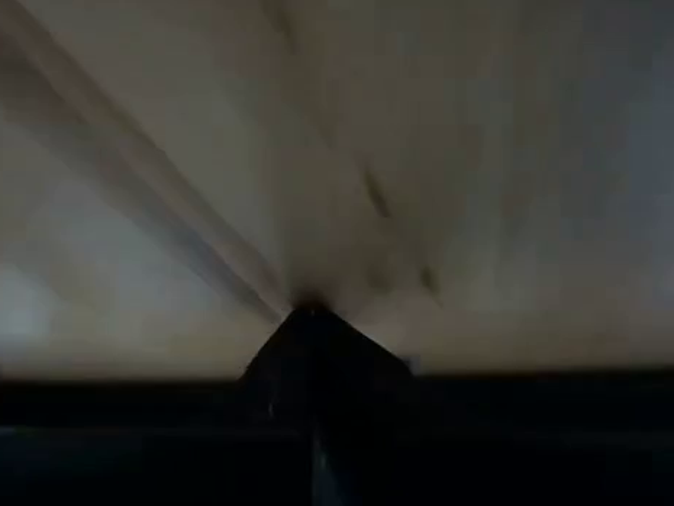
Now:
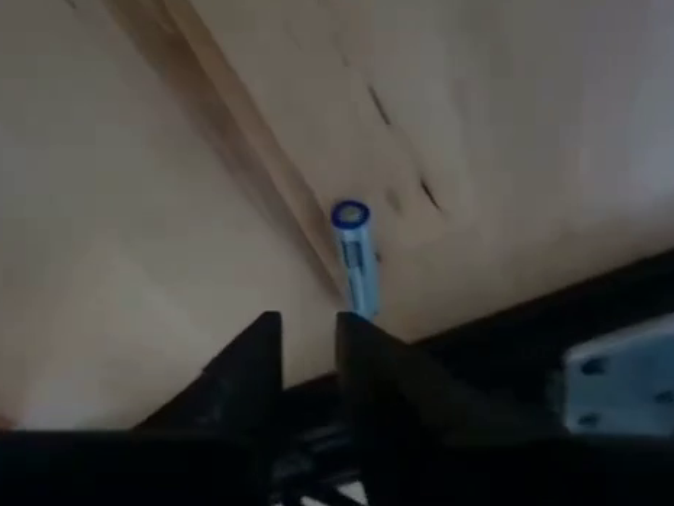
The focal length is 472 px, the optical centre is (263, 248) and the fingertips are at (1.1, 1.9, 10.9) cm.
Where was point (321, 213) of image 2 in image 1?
[275, 281]
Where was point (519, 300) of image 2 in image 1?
[517, 371]
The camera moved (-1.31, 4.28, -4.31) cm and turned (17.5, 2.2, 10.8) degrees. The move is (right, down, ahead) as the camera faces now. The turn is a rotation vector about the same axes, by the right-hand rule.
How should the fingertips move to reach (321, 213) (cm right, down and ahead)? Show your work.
In image 1: (275, 281)
Lens distortion: small
Corrected for the turn = (275, 281) rotated by (-17.5, -2.2, -10.8) degrees = (278, 432)
Shift in y = 432 − 213 = 219 px
Pixels from centre = 432 − 248 = 184 px
Depth = (focal length × move down − pixels from centre × move ahead) ÷ shift = (472 × 4.28 − 184 × (-4.31)) ÷ 219 = (2020.16 − (-793.04)) ÷ 219 = 2813.2 ÷ 219 = 12.8 cm
Right of the camera = (x − centre x) × depth ÷ focal length = (321 − 263) × 12.8 ÷ 472 = 1.6 cm
Down from the camera = (y − centre y) × depth ÷ focal length = (213 − 248) × 12.8 ÷ 472 = -0.9 cm
Offset = (right, down, depth) − fingertips = (1.6, -0.9, 12.8) − (1.1, 1.9, 10.9) = (0.5, -2.8, 1.9) cm
Between the fingers? no
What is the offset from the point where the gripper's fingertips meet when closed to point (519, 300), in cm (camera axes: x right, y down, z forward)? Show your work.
In image 1: (517, 371)
Lens distortion: small
Corrected for the turn = (517, 371) rotated by (-17.5, -2.2, -10.8) degrees = (557, 481)
Shift in y = 481 − 300 = 181 px
Pixels from centre = 481 − 248 = 233 px
Depth = (focal length × move down − pixels from centre × move ahead) ÷ shift = (472 × 4.28 − 233 × (-4.31)) ÷ 181 = (2020.16 − (-1004.23)) ÷ 181 = 3024.39 ÷ 181 = 16.7 cm
Right of the camera = (x − centre x) × depth ÷ focal length = (519 − 263) × 16.7 ÷ 472 = 9.1 cm
Down from the camera = (y − centre y) × depth ÷ focal length = (300 − 248) × 16.7 ÷ 472 = 1.8 cm
Offset = (right, down, depth) − fingertips = (9.1, 1.8, 16.7) − (1.1, 1.9, 10.9) = (8.0, -0.1, 5.8) cm
Between the fingers? no
